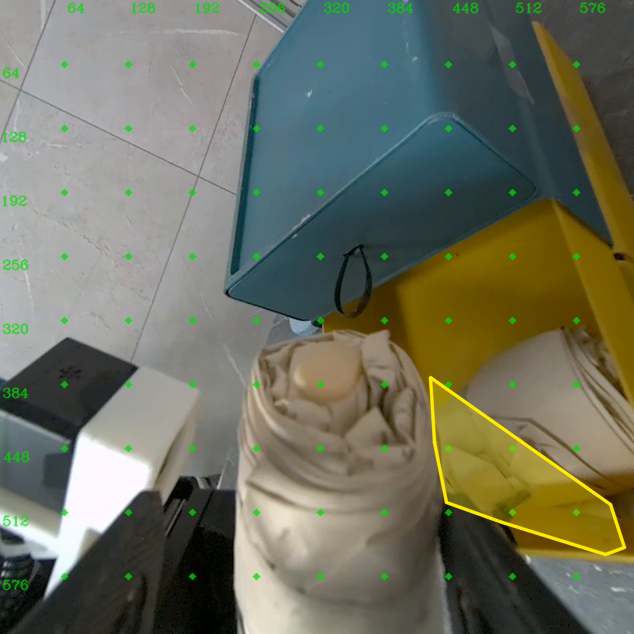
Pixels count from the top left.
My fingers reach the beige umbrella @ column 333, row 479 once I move 0.0cm right, 1.7cm up and 0.5cm back.
